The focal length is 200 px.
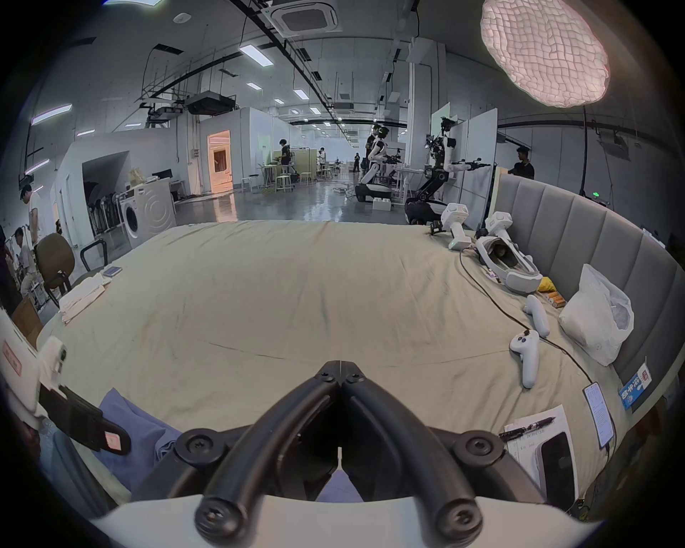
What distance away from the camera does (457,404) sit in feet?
0.751

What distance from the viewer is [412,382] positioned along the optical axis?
26.9cm

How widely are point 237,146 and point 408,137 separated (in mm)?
5388

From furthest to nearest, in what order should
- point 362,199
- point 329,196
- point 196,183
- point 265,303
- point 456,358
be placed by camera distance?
1. point 196,183
2. point 329,196
3. point 362,199
4. point 265,303
5. point 456,358

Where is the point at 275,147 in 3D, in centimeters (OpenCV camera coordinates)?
(-228.8, -431.6, 582.1)

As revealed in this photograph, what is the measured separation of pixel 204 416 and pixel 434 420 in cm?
32.0

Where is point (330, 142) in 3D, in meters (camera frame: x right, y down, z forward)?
(-0.411, -4.362, 5.803)

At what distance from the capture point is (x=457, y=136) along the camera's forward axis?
8.815 ft

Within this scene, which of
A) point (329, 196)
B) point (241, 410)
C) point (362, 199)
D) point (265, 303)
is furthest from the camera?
point (329, 196)

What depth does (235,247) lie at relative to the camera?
26.90 inches

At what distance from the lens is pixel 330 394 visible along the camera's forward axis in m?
0.079

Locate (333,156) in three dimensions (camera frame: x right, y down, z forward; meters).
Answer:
(-0.327, -3.898, 5.963)

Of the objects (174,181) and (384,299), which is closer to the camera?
(384,299)

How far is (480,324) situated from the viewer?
372 mm

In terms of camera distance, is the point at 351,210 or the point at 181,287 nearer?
the point at 181,287

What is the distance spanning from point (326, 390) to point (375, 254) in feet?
1.936

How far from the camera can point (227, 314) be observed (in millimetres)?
380

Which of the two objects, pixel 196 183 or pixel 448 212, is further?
pixel 196 183

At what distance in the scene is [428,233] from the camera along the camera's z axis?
0.878 metres

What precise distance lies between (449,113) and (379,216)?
225.1cm

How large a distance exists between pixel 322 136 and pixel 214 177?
4.090m

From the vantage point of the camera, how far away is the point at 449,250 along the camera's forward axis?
717 millimetres

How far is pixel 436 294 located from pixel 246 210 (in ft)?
12.998
